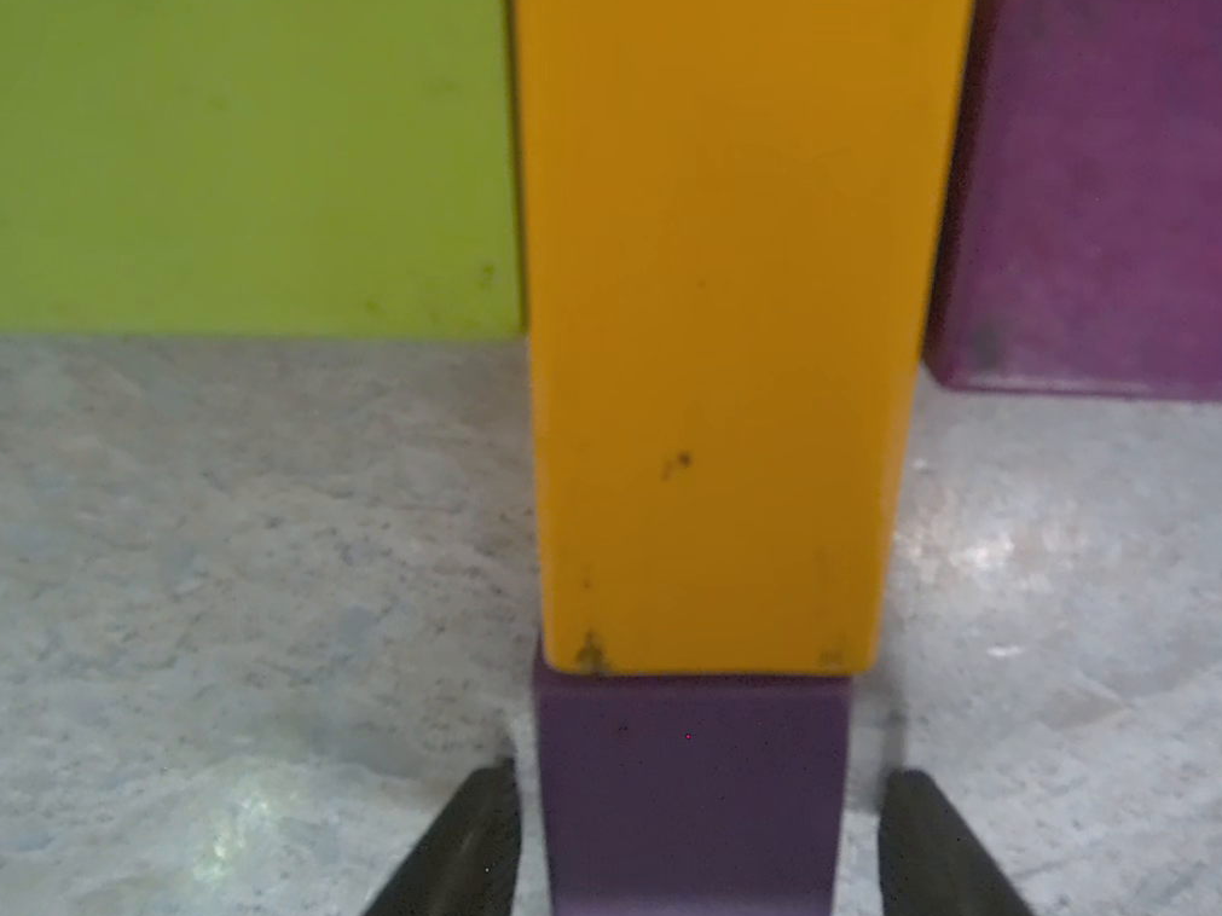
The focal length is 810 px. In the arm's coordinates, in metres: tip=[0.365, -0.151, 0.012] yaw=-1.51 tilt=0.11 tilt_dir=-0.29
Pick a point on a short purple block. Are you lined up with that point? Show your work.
Short purple block: at (691, 836)
Where the gripper would land: (703, 800)
Error right in the image ≈ -0.001 m
Error up in the image ≈ 0.013 m, after correcting for the viewing angle (in raw pixels, the point is below the landing spot)
Image right, in the arm's axes = (cos(yaw), sin(yaw)) = (cos(-1.51), sin(-1.51)) = (0.061, -0.998)
Image up, in the arm's axes = (-sin(yaw), cos(yaw)) = (0.998, 0.061)
Move = error right × image right + error up × image up = -0.001 × (0.061, -0.998) + 0.013 × (0.998, 0.061) = (0.013, 0.002) m
Goal = tip + move = (0.365, -0.151) + (0.013, 0.002) = (0.378, -0.149) m
Length of the move = √(0.013² + 0.002²) = 0.013 m
Lined up (within 0.02 m)? 0.013 < 0.02, so yes
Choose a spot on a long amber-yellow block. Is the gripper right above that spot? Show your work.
Long amber-yellow block: at (742, 141)
Where the gripper would land: (703, 800)
Error right in the image ≈ 0.002 m
Error up in the image ≈ 0.074 m
Image right, in the arm's axes = (cos(yaw), sin(yaw)) = (cos(-1.51), sin(-1.51)) = (0.061, -0.998)
Image up, in the arm's axes = (-sin(yaw), cos(yaw)) = (0.998, 0.061)
Move = error right × image right + error up × image up = 0.002 × (0.061, -0.998) + 0.074 × (0.998, 0.061) = (0.074, 0.003) m
Goal = tip + move = (0.365, -0.151) + (0.074, 0.003) = (0.439, -0.148) m
Length of the move = √(0.074² + 0.003²) = 0.074 m
Lined up (within 0.02 m)? 0.074 ≥ 0.02, so no
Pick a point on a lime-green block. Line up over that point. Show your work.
Lime-green block: at (62, 91)
Where the gripper would land: (703, 800)
Error right in the image ≈ -0.041 m
Error up in the image ≈ 0.078 m
Image right, in the arm's axes = (cos(yaw), sin(yaw)) = (cos(-1.51), sin(-1.51)) = (0.061, -0.998)
Image up, in the arm's axes = (-sin(yaw), cos(yaw)) = (0.998, 0.061)
Move = error right × image right + error up × image up = -0.041 × (0.061, -0.998) + 0.078 × (0.998, 0.061) = (0.075, 0.046) m
Goal = tip + move = (0.365, -0.151) + (0.075, 0.046) = (0.440, -0.105) m
Length of the move = √(0.075² + 0.046²) = 0.088 m
Lined up to begin with (within 0.02 m)? 0.088 ≥ 0.02, so no
